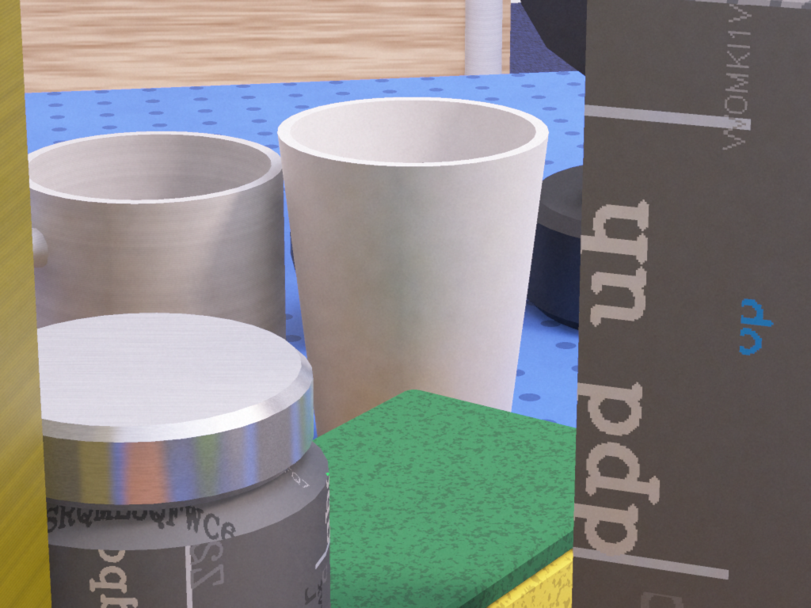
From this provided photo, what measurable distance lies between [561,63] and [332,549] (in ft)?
13.47

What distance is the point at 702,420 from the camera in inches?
16.17

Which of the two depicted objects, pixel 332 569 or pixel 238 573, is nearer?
pixel 238 573

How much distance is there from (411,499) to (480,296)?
0.09 metres

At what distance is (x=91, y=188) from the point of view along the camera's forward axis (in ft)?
2.09

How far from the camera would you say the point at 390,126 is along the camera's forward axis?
622mm

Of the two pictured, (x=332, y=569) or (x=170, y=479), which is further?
(x=332, y=569)

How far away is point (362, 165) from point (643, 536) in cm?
16.8

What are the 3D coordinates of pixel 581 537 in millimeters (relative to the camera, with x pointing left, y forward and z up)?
(-31, 425, -41)

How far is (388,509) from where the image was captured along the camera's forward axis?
502 millimetres

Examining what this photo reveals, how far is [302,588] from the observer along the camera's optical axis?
0.41m

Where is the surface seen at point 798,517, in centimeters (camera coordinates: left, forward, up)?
(-6.7, 41.0, -3.7)

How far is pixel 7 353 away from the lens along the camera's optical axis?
0.36 meters

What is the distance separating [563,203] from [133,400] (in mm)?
353

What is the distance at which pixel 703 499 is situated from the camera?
0.41 m

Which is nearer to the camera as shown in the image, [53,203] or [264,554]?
[264,554]

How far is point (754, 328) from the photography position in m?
0.40

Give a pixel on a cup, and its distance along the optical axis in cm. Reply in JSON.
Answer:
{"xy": [411, 247], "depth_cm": 56.9}
